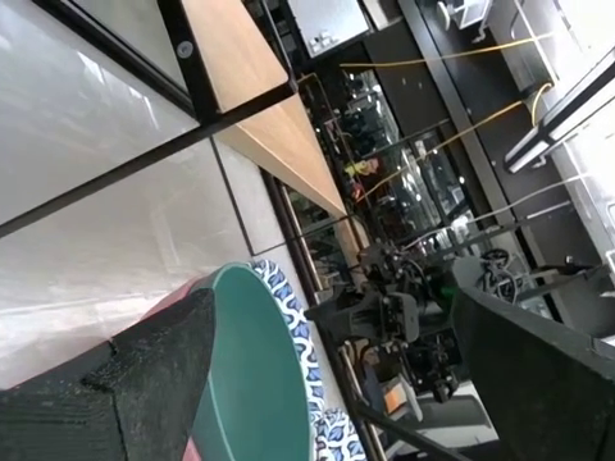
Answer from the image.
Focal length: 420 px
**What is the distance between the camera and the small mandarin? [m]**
I don't see a small mandarin.

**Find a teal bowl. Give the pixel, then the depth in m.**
(267, 365), 0.293 m

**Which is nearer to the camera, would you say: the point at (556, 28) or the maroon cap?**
I'd need a view that shows the maroon cap, and this one doesn't.

